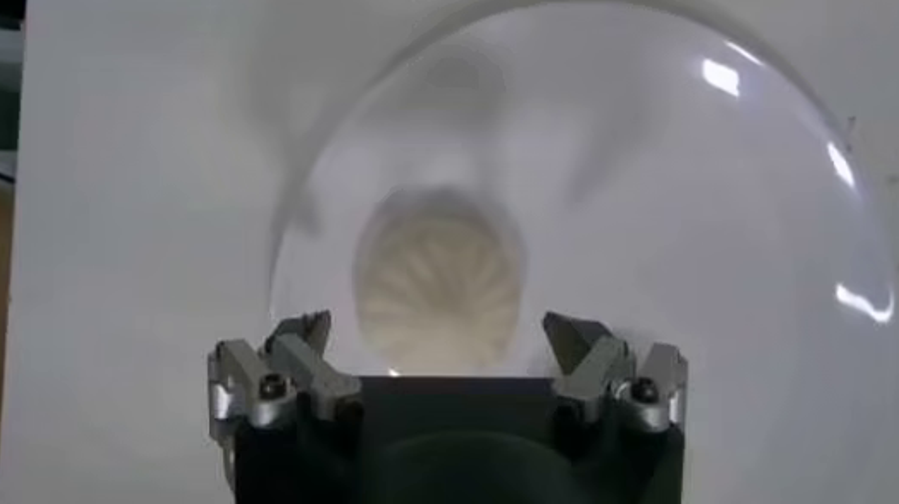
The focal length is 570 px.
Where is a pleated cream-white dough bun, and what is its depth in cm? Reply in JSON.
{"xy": [438, 283], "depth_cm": 28.6}
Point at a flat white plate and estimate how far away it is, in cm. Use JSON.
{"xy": [750, 198], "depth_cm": 30.2}
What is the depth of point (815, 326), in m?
0.305
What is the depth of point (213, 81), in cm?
28.9
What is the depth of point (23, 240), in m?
0.280
